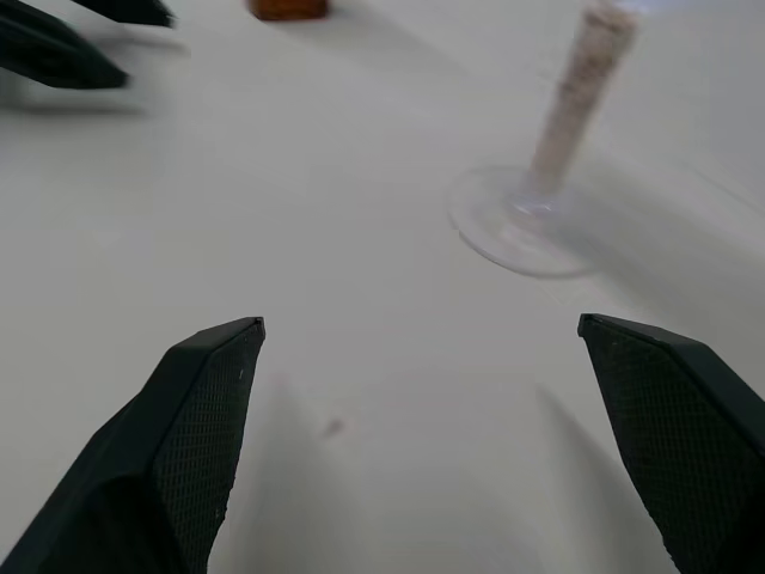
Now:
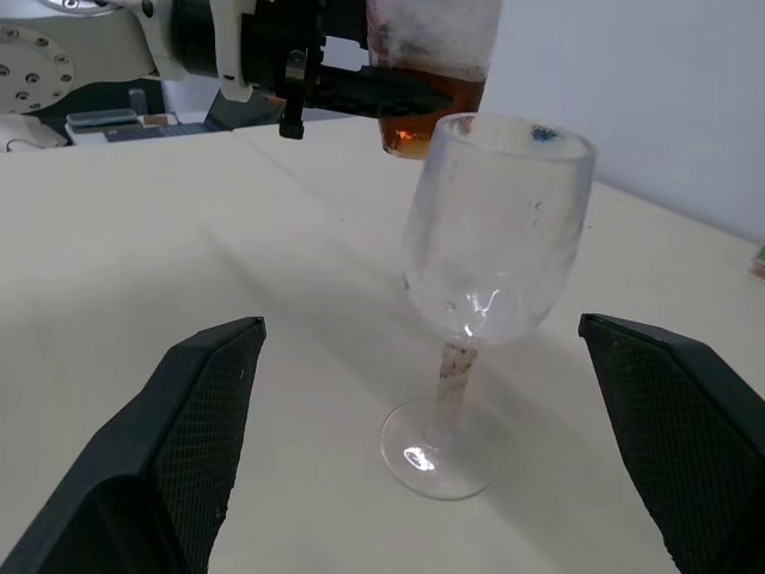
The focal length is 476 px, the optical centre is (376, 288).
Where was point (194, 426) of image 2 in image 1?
on the gripper
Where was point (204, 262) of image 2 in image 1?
[225, 25]
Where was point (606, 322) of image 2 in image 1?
on the gripper
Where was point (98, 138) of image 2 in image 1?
out of view
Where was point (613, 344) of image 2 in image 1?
on the gripper
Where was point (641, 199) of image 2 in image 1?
out of view
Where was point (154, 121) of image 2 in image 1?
out of view
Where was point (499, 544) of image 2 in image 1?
hidden
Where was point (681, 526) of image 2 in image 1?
on the gripper
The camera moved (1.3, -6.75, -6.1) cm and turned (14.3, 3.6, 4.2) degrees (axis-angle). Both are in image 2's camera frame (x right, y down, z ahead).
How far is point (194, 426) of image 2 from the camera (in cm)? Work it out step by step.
In image 1: it moves with the camera, so can't triangulate
Depth ≈ 6.6 cm
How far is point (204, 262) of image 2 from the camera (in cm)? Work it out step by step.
In image 1: (225, 25)
Lens distortion: small
Corrected for the turn = (225, 25) rotated by (-14.3, -3.6, -4.2) degrees = (194, 171)
Disparity in y = 171 − 262 = -91 px
Pixels from centre = 171 − 288 = -117 px
Depth = (focal length × move down − pixels from centre × move ahead) ÷ disparity = (476 × (-6.75) − (-117) × (-6.1)) ÷ (-91) = (-3213 − 713.7) ÷ (-91) = -3926.7 ÷ (-91) = 43.2 cm
